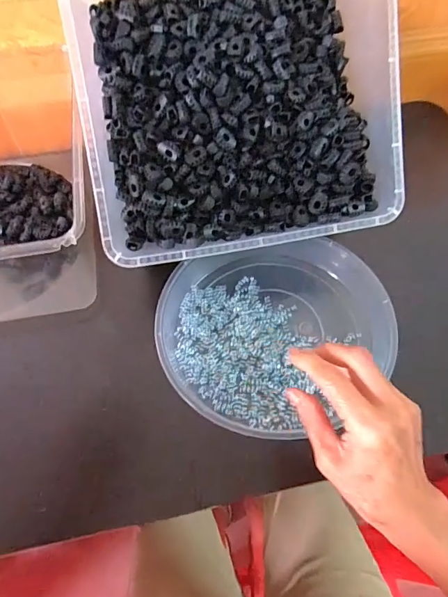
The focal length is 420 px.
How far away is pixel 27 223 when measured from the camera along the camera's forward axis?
50.9 centimetres

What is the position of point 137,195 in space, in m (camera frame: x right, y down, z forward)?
(-0.086, -0.102, 0.414)

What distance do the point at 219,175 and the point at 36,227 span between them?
0.241m

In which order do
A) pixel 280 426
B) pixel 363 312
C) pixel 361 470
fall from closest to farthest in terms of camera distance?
pixel 361 470
pixel 280 426
pixel 363 312

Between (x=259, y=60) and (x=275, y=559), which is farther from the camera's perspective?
(x=275, y=559)

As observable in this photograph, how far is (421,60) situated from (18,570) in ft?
4.356

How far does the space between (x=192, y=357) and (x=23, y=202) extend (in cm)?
30.5

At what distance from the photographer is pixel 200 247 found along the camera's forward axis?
0.402m

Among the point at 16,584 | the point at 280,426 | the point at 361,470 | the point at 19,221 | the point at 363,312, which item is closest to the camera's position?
the point at 361,470

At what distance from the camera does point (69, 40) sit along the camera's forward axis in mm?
351

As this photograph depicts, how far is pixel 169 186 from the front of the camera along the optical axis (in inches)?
16.23

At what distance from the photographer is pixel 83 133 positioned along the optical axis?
1.212 feet

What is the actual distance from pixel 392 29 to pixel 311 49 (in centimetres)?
8.6

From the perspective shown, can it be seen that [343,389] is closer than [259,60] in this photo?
Yes

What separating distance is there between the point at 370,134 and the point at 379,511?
35.4cm

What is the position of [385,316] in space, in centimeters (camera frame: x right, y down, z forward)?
(16.6, 1.9, 42.8)

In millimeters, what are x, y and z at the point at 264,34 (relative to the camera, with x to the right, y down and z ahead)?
(40, -265, 419)

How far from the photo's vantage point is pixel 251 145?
0.422m

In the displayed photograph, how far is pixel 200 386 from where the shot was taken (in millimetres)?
414

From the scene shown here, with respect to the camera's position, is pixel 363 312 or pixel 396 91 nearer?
pixel 396 91

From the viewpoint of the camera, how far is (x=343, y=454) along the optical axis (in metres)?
0.277

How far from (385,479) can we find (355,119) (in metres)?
0.345

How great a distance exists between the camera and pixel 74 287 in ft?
1.555
